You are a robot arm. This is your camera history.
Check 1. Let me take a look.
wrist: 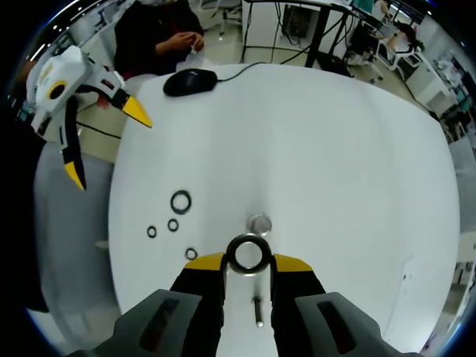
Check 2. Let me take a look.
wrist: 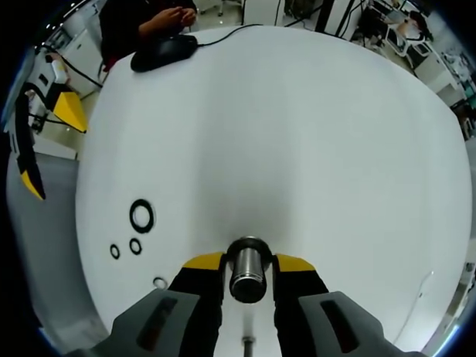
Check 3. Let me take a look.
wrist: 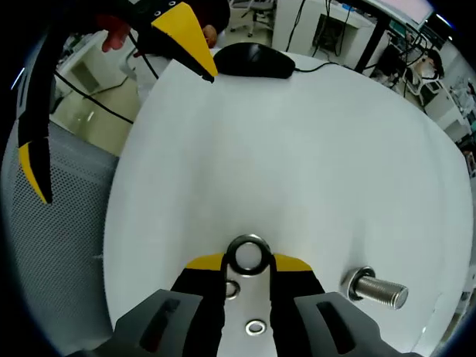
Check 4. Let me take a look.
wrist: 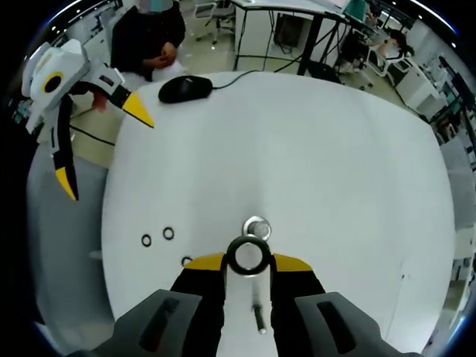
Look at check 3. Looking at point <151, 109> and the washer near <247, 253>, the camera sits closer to the washer near <247, 253>.
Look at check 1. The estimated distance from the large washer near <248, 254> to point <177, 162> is 6.8 in.
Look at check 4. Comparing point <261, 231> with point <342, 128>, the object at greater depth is point <342, 128>.
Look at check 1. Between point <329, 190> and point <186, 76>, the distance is 12.4 in.
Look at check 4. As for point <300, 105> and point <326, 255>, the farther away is point <300, 105>.
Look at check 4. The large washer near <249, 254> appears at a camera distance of 7.8 in.
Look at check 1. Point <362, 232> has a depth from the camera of 7.7 in.
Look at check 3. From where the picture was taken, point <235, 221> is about 5.2 in away.
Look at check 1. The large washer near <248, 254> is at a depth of 8.0 in.
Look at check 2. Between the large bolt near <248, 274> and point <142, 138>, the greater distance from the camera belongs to point <142, 138>.
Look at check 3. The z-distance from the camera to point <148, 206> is 5.5 in.
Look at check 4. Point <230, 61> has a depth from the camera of 56.3 in.
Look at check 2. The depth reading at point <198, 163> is 5.9 in.
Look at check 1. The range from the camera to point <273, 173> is 9.0 in.
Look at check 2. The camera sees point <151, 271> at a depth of 5.3 in.
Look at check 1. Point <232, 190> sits 8.9 in from the camera.
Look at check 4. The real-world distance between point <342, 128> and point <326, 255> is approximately 9.3 in.
